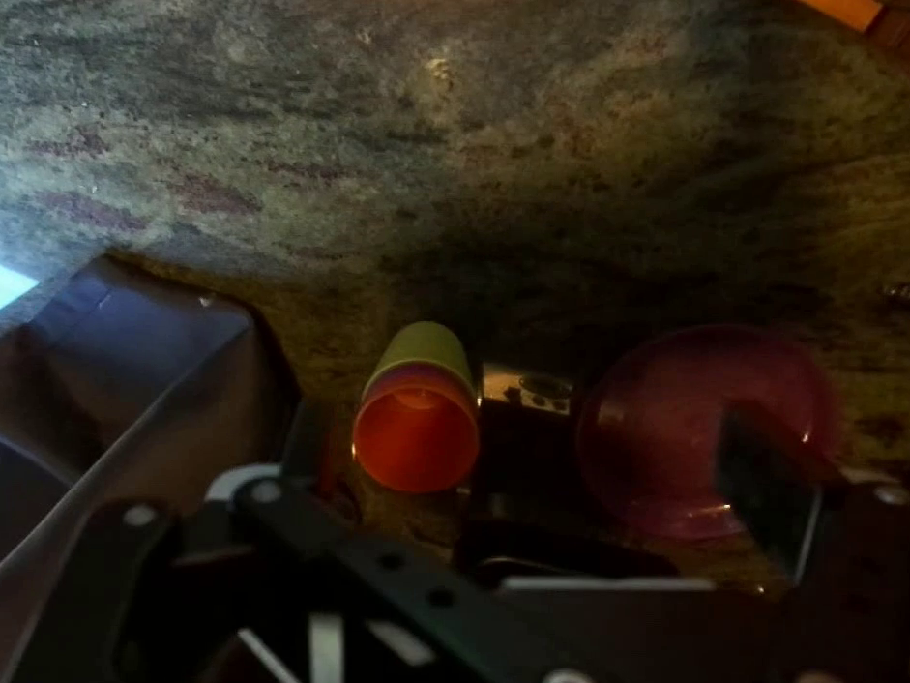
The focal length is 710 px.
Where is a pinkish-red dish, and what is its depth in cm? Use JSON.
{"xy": [667, 417], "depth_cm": 53.9}
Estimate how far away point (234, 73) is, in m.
0.47
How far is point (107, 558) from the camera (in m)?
0.10
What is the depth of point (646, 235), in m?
0.48
